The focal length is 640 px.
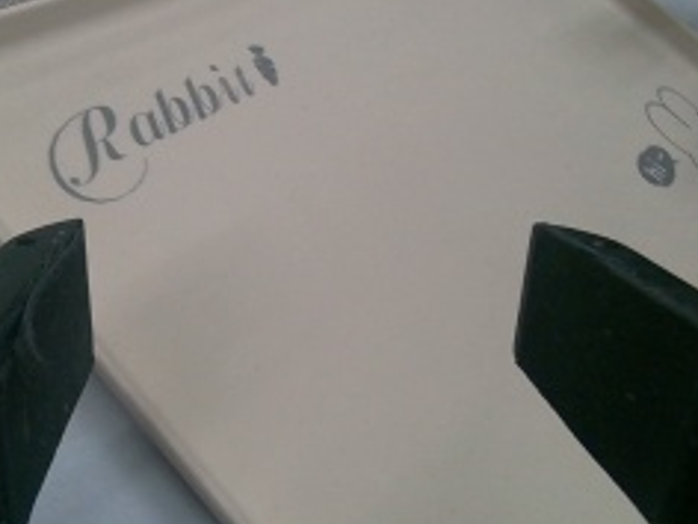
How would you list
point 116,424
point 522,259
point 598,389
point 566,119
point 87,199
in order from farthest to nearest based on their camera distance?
point 566,119
point 522,259
point 87,199
point 116,424
point 598,389

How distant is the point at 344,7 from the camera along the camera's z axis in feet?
0.92

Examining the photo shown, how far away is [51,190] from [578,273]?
0.14 metres

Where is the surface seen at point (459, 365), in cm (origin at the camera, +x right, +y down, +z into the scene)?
(3.3, 3.1, 20.4)

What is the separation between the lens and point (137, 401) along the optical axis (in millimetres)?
141

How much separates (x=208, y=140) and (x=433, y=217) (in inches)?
3.29

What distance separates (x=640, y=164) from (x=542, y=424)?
0.16 metres

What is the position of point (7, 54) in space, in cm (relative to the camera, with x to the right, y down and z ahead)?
(-10.5, -6.4, 18.3)

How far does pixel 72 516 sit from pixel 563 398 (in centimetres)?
10.4

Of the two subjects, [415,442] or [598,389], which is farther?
[415,442]

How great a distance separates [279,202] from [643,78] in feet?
0.80

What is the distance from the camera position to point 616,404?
0.09 meters

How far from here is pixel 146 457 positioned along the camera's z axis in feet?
0.48

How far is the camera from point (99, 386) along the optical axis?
151mm

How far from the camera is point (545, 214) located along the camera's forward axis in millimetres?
264

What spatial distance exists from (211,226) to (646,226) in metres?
0.19

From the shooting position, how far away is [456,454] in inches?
7.35

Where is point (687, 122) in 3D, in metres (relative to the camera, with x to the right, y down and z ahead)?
(0.168, -0.071, 0.356)

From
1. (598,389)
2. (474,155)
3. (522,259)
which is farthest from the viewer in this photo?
(474,155)

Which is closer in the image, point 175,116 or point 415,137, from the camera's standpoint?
point 175,116

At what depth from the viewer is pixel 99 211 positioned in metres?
0.17

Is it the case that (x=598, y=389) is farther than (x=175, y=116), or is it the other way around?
(x=175, y=116)

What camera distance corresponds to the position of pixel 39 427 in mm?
73
